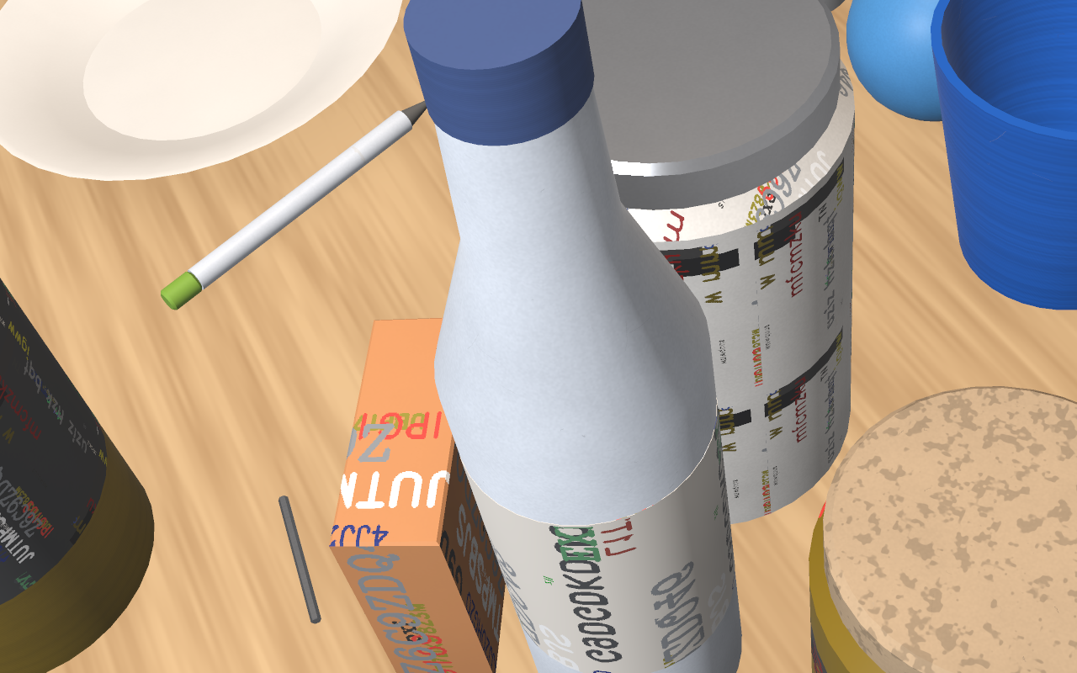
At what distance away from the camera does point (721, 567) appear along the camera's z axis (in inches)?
14.13

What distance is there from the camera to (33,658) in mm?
436

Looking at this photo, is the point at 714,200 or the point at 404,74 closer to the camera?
the point at 714,200

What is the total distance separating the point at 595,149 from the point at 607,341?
1.63 inches

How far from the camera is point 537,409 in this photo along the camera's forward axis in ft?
0.942

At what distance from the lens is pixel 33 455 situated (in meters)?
0.397

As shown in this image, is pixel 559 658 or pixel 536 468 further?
pixel 559 658

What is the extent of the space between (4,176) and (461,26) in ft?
1.340

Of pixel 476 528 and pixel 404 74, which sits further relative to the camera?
pixel 404 74

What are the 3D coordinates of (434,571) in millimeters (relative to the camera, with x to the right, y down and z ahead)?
(-27, 60, 370)

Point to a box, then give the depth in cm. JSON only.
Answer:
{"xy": [415, 516], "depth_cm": 36.5}

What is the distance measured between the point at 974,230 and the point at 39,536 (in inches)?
11.72

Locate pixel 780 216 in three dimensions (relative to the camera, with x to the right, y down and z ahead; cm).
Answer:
(5.6, -2.8, 33.6)

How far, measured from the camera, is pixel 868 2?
0.497 m

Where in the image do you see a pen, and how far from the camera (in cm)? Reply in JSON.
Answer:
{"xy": [289, 207], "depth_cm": 54.2}

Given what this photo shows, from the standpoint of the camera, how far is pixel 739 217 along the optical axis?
333mm

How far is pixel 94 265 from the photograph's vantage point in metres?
0.551

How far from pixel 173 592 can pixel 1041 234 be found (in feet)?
0.945

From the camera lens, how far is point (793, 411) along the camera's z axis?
0.398 metres
